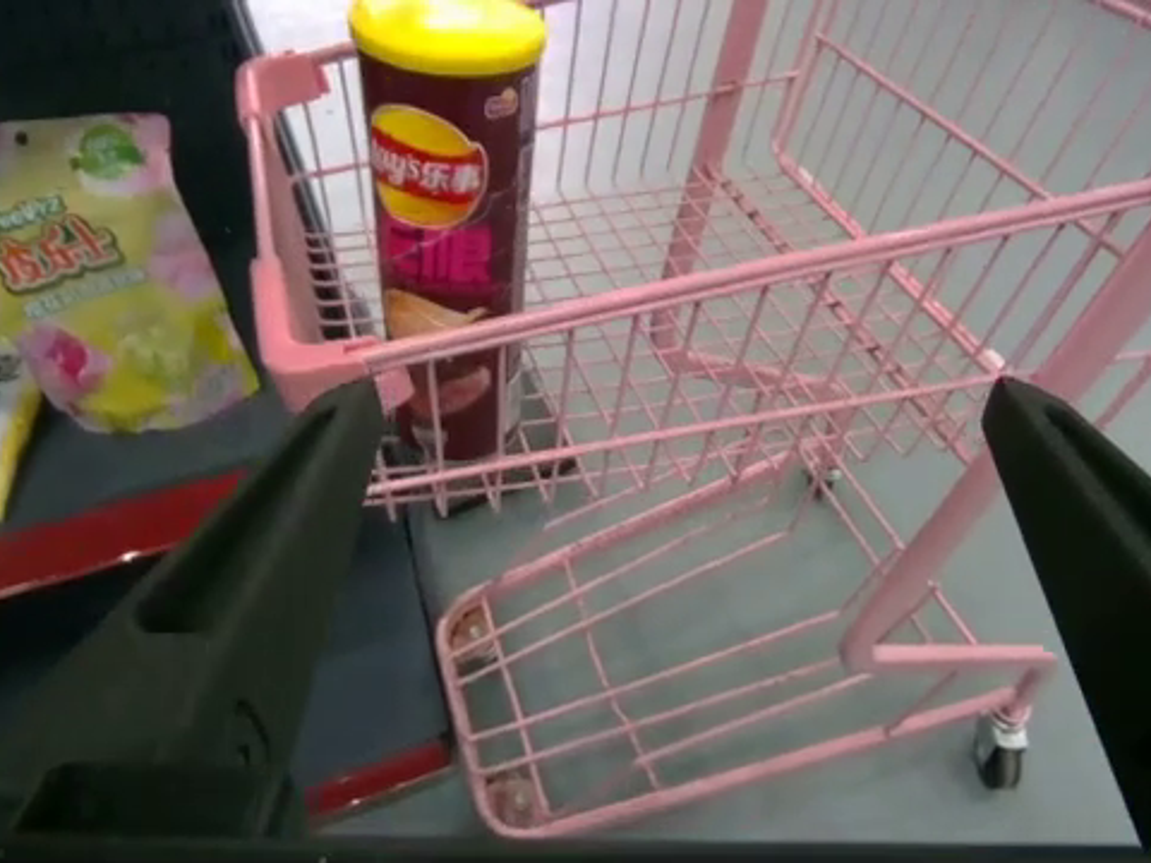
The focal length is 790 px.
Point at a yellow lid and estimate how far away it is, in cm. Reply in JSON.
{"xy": [437, 37], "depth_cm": 25.9}
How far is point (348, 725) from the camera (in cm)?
81.7
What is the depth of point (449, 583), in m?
1.023
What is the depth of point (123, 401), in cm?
54.1
